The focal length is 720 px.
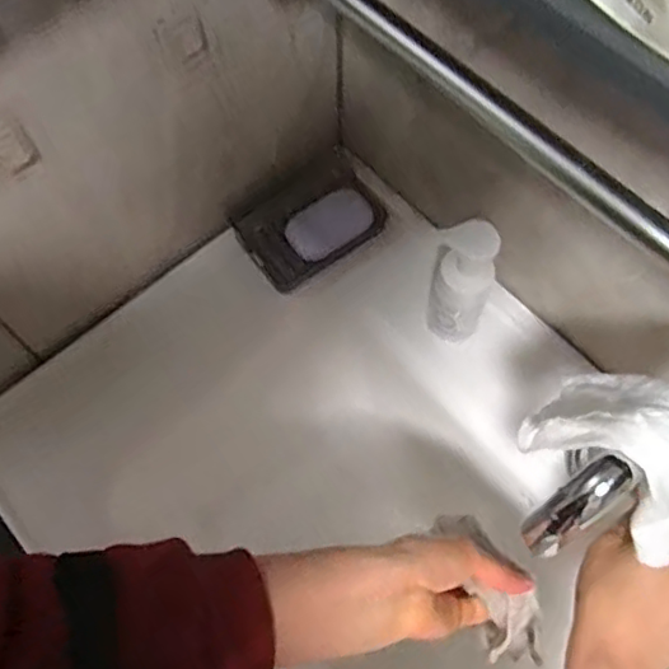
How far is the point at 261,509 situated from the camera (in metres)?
0.670

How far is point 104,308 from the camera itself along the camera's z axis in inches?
26.16

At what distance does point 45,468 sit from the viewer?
0.619 metres

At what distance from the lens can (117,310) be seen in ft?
2.215

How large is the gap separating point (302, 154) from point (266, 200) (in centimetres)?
5.9

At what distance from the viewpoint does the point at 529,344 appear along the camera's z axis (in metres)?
0.659

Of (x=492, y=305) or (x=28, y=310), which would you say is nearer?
(x=28, y=310)

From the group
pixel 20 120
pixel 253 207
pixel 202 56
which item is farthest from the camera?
pixel 253 207

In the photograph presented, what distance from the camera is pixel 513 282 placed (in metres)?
0.660

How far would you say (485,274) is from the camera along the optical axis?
1.911 feet

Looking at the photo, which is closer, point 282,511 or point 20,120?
point 20,120

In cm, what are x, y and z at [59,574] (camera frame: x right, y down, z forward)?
(-13.8, 12.0, 36.0)

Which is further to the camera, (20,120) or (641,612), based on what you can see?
(20,120)

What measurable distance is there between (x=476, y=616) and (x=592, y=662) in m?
0.124

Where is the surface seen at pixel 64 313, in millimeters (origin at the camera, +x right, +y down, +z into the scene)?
(-236, -19, 626)

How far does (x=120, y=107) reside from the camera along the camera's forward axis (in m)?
0.507

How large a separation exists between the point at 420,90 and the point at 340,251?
16.6 cm

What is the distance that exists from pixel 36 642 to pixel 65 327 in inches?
14.35

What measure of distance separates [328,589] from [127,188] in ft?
1.138

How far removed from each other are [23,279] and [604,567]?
1.525 ft

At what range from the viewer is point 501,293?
0.655 meters

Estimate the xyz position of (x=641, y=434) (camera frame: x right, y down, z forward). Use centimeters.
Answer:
(15.4, 5.0, 36.0)

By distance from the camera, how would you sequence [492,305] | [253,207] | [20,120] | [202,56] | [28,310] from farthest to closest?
[253,207]
[492,305]
[28,310]
[202,56]
[20,120]
